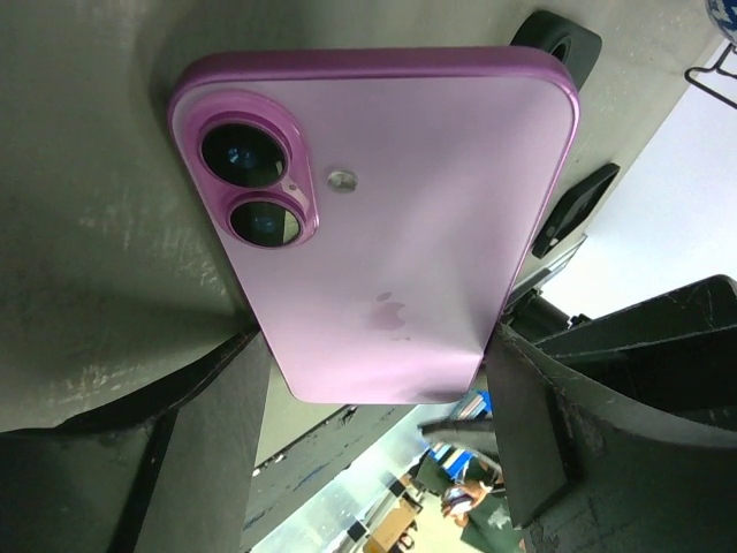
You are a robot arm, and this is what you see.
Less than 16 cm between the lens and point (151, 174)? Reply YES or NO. YES
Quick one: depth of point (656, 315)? 17.6 cm
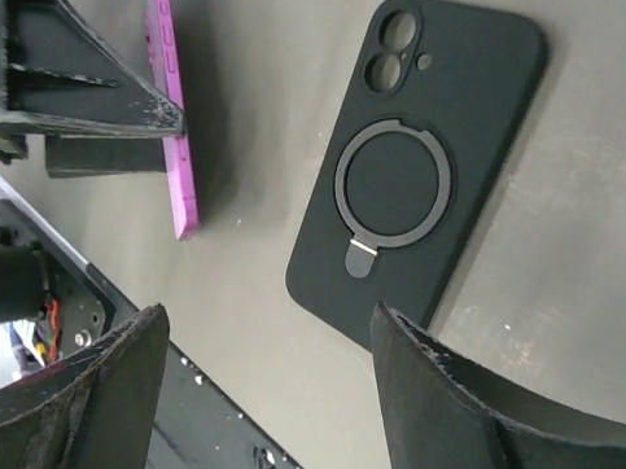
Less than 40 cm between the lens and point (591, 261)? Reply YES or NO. YES
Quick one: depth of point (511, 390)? 8.9 cm
